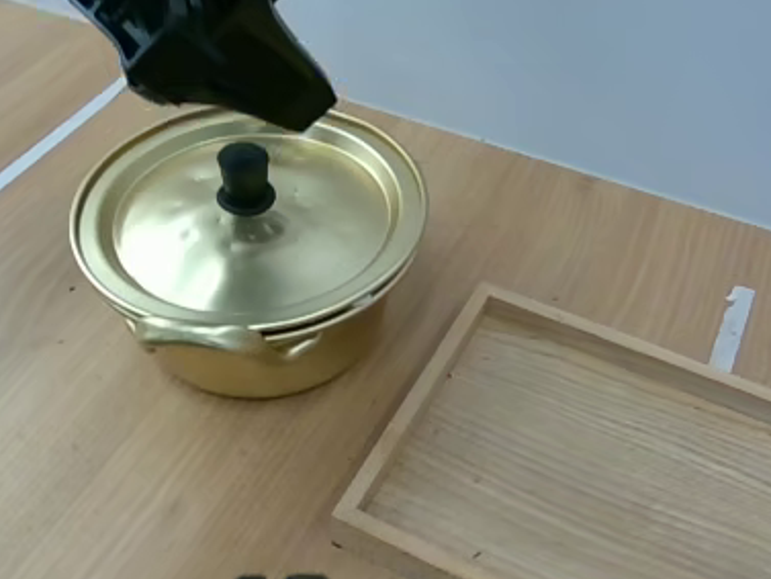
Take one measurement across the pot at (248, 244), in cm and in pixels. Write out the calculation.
True span ≈ 15.6 cm
Edges: (75, 248), (412, 259)
Span in the image = sqrt((412 - 75)^2 + (259 - 248)^2) = 337 px
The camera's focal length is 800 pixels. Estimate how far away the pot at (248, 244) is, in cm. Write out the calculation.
Distance = focal length * true span / span in the image = 800 * 15.6 / 337 = 37.0 cm
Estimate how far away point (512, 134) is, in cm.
52.2
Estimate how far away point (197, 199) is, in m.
0.381
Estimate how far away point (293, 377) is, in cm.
38.1
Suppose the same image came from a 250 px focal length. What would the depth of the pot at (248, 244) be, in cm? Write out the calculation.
Distance = focal length * true span / span in the image = 250 * 15.6 / 337 = 11.6 cm
